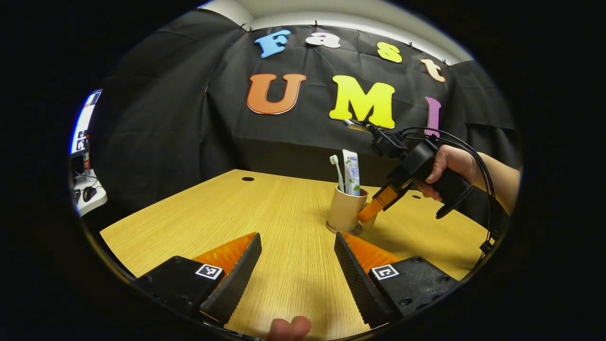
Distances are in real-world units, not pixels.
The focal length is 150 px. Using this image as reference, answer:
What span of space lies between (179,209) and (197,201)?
0.07m

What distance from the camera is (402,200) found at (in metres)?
0.52

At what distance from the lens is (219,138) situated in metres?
0.69

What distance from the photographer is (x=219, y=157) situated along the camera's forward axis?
71.1cm

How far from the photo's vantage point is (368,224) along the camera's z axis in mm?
317

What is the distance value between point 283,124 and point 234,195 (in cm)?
44.1

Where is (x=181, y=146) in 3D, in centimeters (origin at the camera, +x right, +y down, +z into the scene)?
(-58.5, -16.7, 55.2)

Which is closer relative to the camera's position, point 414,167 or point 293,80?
point 414,167

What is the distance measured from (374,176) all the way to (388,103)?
462mm

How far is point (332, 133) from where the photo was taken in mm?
683

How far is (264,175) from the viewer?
700 mm

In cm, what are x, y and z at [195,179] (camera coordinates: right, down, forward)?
(-56.7, 2.0, 66.7)

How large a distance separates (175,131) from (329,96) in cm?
78.3

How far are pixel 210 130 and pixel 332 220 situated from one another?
0.75 meters

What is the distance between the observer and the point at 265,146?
2.303ft

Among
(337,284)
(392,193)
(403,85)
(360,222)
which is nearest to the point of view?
(337,284)

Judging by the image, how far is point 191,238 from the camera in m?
0.21

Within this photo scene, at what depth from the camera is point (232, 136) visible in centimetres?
68.1

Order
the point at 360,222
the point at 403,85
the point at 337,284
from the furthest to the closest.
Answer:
the point at 403,85, the point at 360,222, the point at 337,284

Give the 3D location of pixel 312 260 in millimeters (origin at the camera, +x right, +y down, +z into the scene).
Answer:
(19, 164, 222)

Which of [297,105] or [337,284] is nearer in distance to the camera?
[337,284]

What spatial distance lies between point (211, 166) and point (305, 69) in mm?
776

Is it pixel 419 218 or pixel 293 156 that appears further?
pixel 293 156
